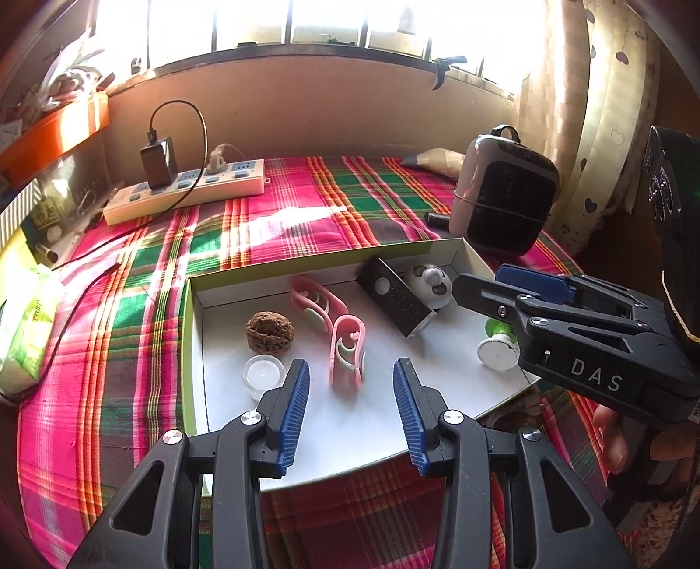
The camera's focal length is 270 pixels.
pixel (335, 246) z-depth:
26.3 cm
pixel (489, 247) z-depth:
27.1 cm
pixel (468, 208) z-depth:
24.7 cm
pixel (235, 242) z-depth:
25.2 cm
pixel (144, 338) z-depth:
17.0 cm
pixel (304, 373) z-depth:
11.0 cm
